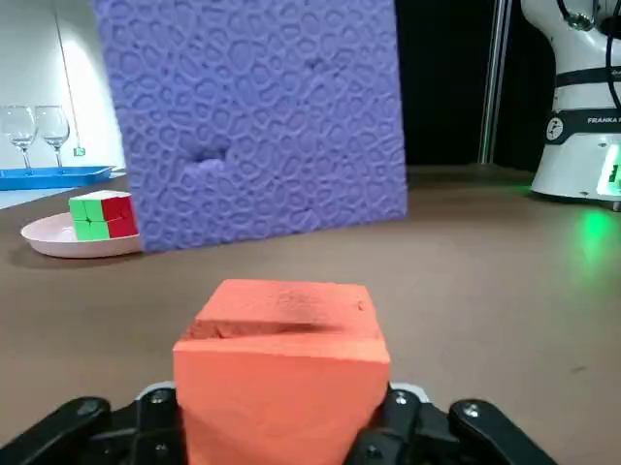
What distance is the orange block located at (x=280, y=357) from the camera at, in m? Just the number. 0.099
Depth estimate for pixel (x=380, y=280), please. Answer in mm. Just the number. 320
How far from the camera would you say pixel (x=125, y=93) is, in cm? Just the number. 7.6
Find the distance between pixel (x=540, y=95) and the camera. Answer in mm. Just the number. 1036
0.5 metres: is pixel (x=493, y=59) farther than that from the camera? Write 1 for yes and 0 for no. 1
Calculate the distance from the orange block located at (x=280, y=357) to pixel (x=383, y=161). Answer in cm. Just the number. 5.6
